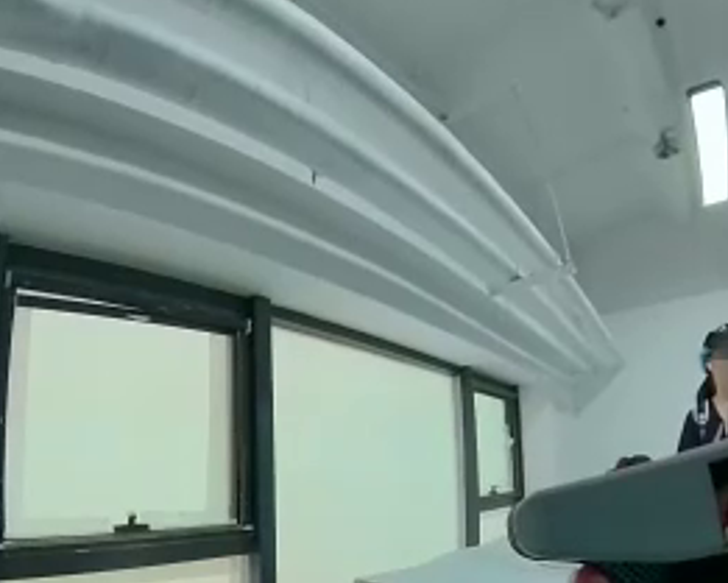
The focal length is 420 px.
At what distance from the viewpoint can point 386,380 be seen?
222.8 cm

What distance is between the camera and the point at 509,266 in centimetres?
210.7

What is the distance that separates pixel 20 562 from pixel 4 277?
31.30 inches

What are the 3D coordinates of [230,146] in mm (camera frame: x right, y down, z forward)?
(-364, -436, 1228)

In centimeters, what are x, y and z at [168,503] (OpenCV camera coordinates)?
(-62.0, 66.1, 112.5)

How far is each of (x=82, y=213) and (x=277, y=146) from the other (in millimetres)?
547

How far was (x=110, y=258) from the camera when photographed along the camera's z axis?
120.4 centimetres

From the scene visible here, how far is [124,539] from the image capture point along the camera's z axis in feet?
2.979

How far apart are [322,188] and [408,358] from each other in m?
1.240

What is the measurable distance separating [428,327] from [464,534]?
1405 mm

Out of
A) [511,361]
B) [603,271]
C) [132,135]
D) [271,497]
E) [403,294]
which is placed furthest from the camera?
[603,271]

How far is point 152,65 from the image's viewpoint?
87.4cm

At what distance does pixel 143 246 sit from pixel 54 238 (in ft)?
0.866

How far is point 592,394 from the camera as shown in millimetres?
3846

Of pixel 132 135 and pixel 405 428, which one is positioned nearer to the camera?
pixel 132 135

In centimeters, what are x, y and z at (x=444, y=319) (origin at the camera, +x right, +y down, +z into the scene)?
(40.8, 13.1, 221.2)

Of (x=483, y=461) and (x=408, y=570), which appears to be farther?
(x=483, y=461)

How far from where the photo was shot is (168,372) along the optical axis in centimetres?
129.9

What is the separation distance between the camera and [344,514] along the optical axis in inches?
65.68

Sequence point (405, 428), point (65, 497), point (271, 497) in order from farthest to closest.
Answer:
point (405, 428)
point (271, 497)
point (65, 497)

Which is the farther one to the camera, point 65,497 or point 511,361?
point 511,361

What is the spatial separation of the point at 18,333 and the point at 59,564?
0.687 m

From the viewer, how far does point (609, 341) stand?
10.952 ft
